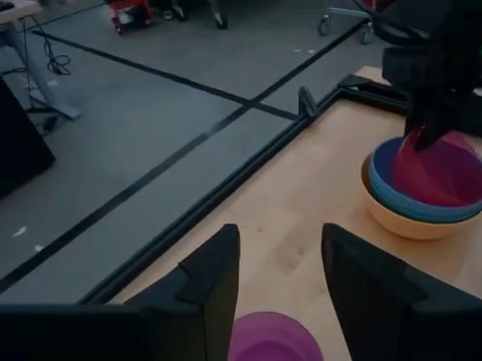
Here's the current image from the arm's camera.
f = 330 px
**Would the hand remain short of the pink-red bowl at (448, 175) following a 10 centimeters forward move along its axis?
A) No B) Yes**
B)

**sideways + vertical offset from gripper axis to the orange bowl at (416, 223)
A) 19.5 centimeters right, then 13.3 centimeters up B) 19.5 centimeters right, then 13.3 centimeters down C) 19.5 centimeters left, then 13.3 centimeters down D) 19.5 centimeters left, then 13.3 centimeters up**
B)

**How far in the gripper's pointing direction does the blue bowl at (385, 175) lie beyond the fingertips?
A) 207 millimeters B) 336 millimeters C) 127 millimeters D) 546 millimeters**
B)

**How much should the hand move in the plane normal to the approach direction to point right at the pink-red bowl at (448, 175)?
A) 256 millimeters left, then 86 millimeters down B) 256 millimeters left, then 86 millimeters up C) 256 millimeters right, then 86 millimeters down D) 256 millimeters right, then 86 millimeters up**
C)

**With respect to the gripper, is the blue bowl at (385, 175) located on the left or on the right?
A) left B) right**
B)

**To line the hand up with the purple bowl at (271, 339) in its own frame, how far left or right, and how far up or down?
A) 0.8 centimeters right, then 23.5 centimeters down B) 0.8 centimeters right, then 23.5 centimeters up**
A)

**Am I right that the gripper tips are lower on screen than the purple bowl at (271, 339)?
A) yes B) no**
B)

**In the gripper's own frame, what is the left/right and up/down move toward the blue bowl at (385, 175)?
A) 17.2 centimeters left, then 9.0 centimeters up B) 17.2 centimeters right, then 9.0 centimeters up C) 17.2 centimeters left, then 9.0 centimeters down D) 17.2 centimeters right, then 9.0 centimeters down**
D)

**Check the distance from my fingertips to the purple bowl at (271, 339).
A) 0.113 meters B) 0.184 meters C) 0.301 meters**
C)

